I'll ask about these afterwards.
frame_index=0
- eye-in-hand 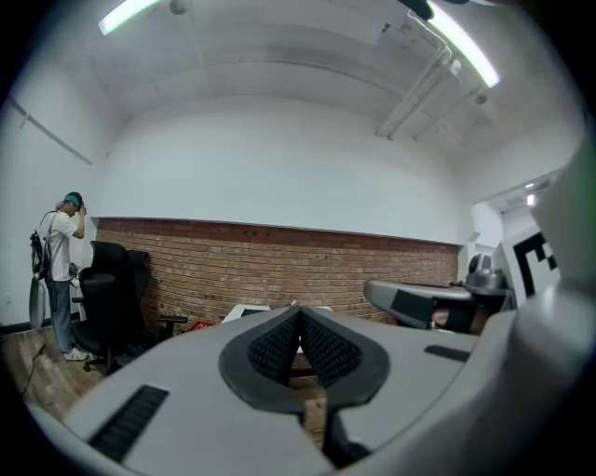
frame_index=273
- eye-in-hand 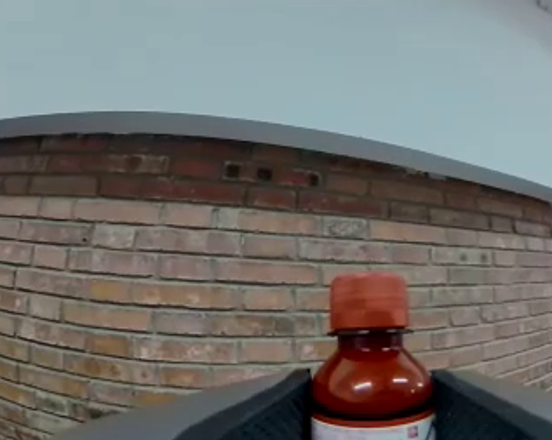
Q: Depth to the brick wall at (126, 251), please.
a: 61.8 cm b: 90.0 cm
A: a
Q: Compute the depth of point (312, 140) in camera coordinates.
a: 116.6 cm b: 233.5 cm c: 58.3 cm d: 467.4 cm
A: c
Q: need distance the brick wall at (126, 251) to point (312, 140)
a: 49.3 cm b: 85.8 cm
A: a
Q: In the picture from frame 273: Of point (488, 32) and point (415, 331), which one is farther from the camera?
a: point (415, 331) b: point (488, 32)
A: b
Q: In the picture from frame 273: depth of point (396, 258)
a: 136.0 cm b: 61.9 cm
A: b
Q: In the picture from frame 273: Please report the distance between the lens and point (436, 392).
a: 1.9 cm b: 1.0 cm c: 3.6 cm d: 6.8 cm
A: d
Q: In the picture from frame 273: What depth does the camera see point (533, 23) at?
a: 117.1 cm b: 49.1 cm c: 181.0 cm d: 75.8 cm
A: d
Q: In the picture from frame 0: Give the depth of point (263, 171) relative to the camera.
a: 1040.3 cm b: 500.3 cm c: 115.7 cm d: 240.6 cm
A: c
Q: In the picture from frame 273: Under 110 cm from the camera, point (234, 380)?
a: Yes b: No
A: a
